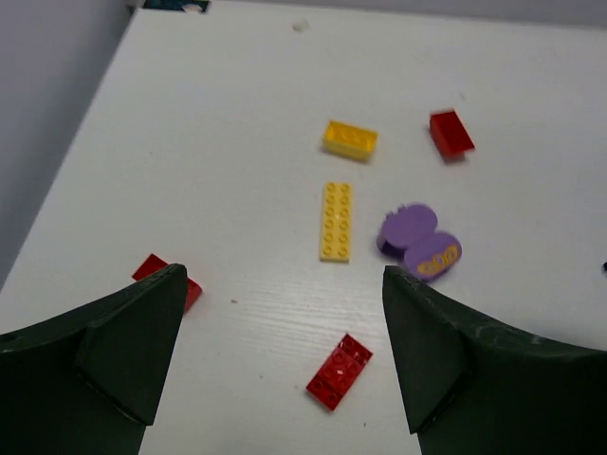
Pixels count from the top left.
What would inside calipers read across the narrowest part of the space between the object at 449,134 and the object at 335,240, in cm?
12

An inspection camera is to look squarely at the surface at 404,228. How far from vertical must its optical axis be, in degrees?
1

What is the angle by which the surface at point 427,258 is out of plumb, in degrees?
90

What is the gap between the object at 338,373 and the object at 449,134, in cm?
24

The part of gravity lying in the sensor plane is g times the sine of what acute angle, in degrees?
26

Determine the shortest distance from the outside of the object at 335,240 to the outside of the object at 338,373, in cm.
8

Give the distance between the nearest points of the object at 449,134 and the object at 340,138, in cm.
7

